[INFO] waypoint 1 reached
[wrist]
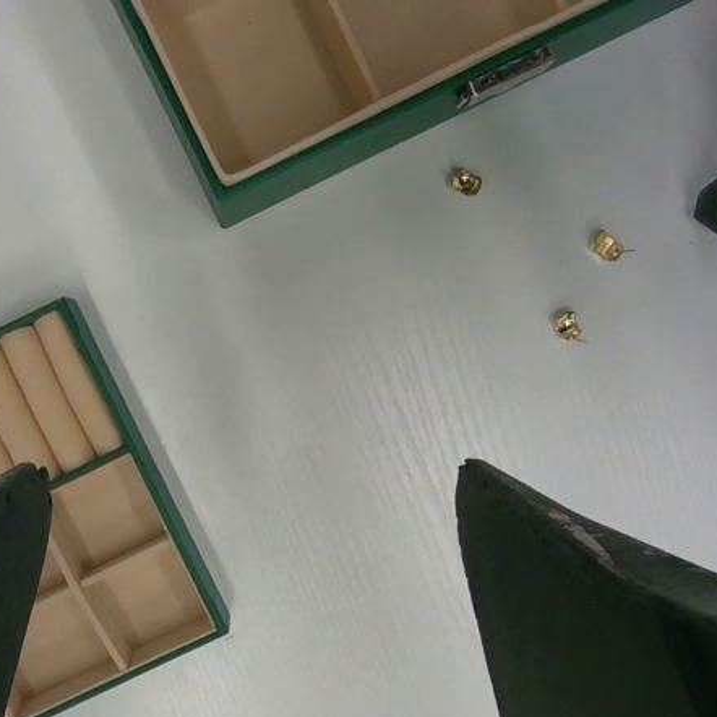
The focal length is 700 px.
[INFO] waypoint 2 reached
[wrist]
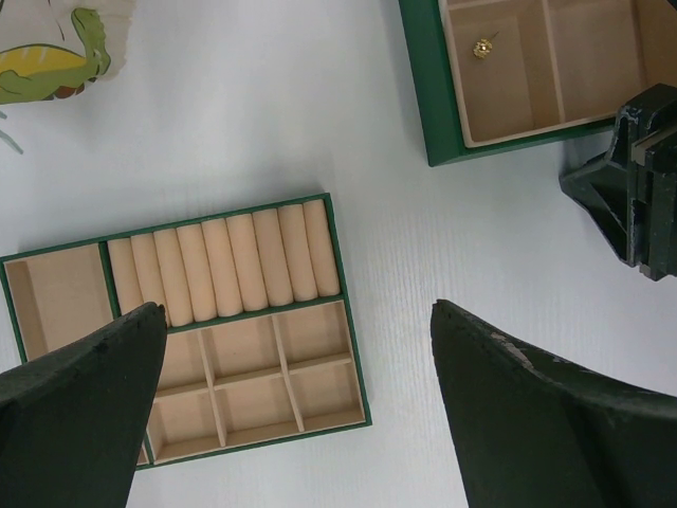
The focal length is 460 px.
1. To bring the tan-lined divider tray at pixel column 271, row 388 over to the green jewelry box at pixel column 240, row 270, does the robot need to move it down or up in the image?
Up
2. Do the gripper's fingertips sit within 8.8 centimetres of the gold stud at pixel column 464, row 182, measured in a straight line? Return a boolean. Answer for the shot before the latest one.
False
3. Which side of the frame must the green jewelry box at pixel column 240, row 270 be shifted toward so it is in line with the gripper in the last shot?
Right
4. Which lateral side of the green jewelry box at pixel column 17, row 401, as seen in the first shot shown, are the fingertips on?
Right
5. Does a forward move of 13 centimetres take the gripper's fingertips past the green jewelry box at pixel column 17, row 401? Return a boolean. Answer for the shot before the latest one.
True
